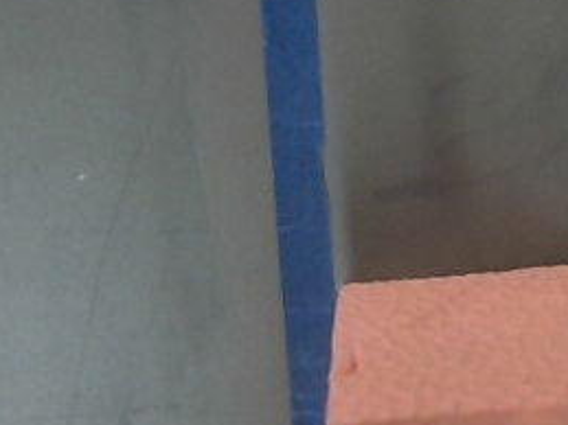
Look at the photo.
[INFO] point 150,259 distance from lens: 19.4 centimeters
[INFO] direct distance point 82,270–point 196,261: 2.1 centimeters
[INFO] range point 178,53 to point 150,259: 3.9 centimeters
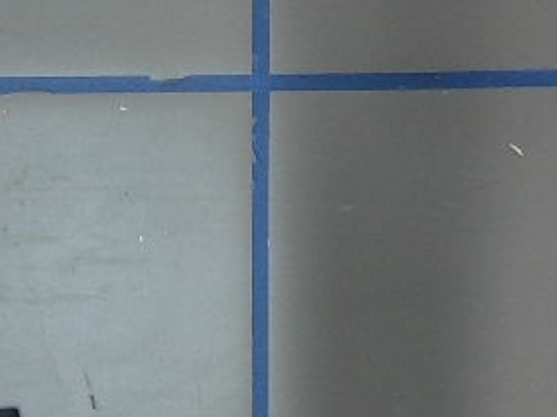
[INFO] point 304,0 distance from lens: 51.9 centimeters
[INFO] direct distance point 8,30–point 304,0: 16.9 centimeters
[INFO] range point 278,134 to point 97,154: 10.6 centimeters
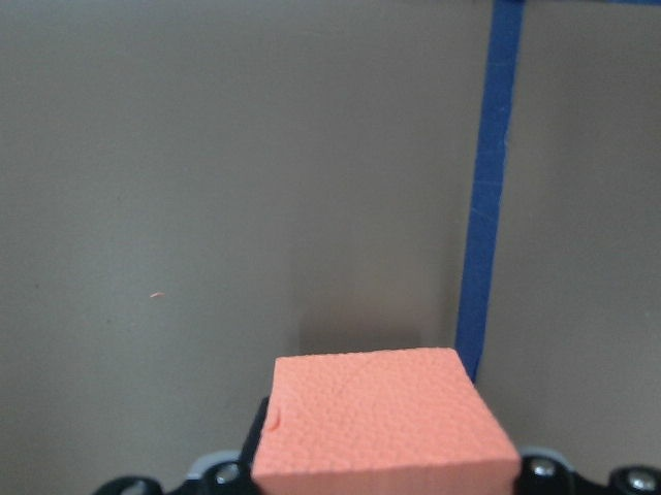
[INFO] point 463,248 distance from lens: 16.4 centimeters
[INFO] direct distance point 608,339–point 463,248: 6.0 centimeters
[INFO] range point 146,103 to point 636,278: 17.8 centimeters
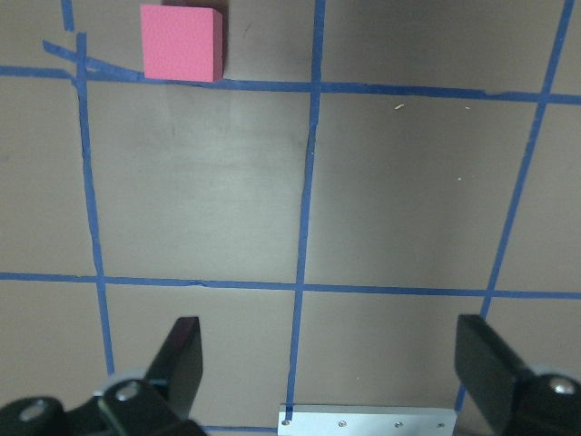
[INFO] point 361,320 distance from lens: 54.5 centimeters
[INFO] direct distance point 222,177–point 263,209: 5.8 centimeters
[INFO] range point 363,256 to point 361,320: 9.2 centimeters
